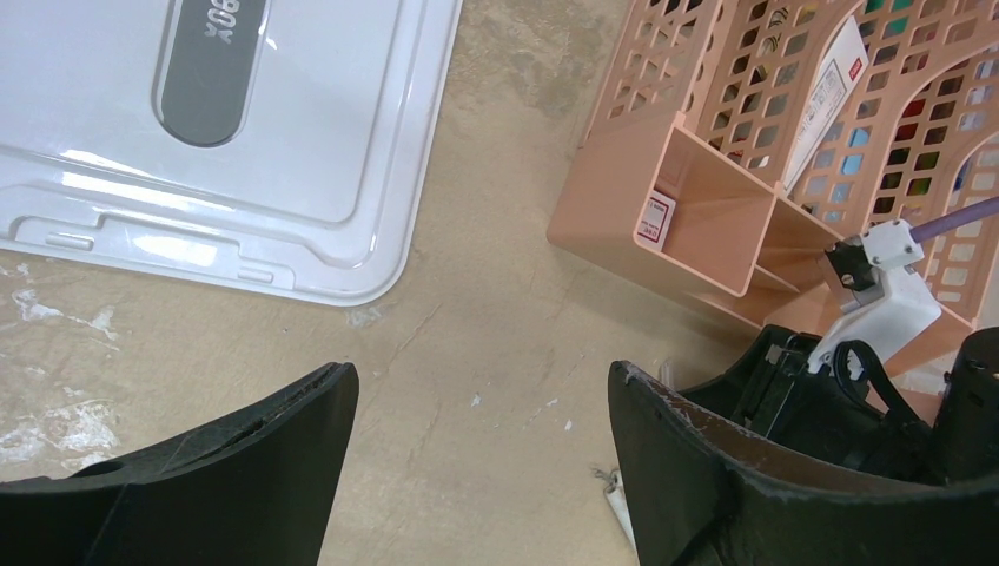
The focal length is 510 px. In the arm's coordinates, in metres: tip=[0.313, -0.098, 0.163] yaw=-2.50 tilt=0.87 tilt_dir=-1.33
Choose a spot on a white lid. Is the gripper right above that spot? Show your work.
White lid: at (236, 142)
Going straight down, the gripper lands at: (380, 321)
Gap right in the image ≈ -0.069 m
Gap up in the image ≈ 0.089 m
Image right, in the arm's axes = (cos(yaw), sin(yaw)) = (cos(-2.50), sin(-2.50)) = (-0.801, -0.598)
Image up, in the arm's axes = (-sin(yaw), cos(yaw)) = (0.598, -0.801)
Move = gap right × image right + gap up × image up = -0.069 × (-0.801, -0.598) + 0.089 × (0.598, -0.801) = (0.108, -0.030) m
Goal = tip + move = (0.313, -0.098) + (0.108, -0.030) = (0.421, -0.128) m
Distance to move = √(0.108² + (-0.030)²) = 0.112 m
Lined up (within 0.02 m)? 0.112 ≥ 0.02, so no
